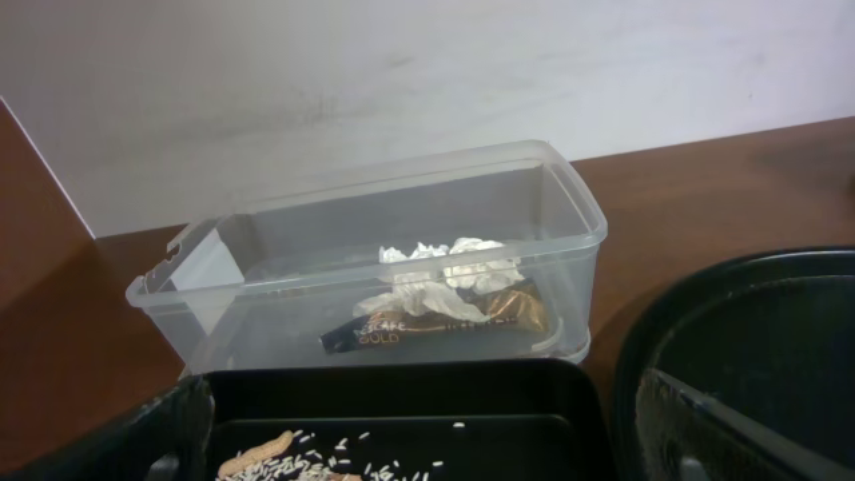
Give the along-axis distance from the fingertip plane to the brown-gold wrapper at 515,309.
Answer: 18.2cm
In which direction and by how much should the end effector translate sideways to align with the brown-gold wrapper at 515,309?
Answer: right 6.1cm
